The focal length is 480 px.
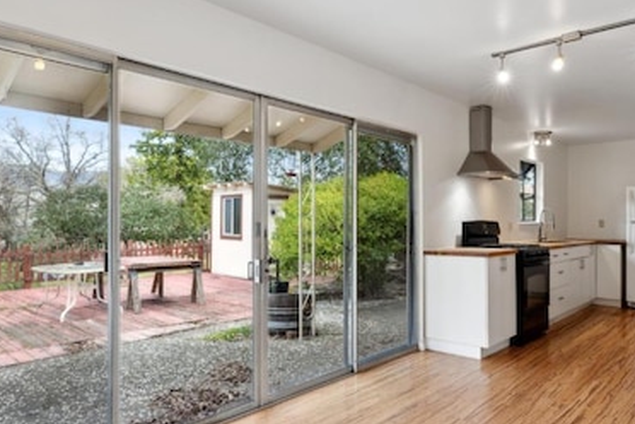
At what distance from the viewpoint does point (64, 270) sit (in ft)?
8.21

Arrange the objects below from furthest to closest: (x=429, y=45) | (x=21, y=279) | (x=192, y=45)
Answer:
(x=429, y=45) → (x=192, y=45) → (x=21, y=279)

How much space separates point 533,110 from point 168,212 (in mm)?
4219

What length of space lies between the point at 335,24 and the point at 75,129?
166 centimetres

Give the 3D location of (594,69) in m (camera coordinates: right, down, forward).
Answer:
(2.31, -1.18, 3.78)

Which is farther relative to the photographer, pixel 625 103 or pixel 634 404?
pixel 625 103

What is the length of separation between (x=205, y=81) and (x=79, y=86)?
690 millimetres

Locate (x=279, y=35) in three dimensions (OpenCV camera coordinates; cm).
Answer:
(-24, -118, 330)

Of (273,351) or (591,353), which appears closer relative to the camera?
(273,351)

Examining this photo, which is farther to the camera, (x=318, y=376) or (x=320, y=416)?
(x=318, y=376)

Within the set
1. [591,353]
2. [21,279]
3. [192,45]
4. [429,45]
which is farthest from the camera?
[591,353]

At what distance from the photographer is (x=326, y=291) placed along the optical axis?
12.6 ft

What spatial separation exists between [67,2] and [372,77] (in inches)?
90.3

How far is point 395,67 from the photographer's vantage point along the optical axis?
3987 millimetres

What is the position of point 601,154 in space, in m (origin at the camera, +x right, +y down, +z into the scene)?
(4.52, -0.91, 7.20)

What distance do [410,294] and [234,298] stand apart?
1.93 metres

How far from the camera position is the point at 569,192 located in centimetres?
755

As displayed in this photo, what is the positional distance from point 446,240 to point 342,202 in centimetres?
148

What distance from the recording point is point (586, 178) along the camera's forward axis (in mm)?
7372

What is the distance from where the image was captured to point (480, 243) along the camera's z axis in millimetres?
4941

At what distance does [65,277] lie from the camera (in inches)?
98.7

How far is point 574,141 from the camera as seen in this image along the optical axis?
7.10 metres

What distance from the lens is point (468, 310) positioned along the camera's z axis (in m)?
4.20
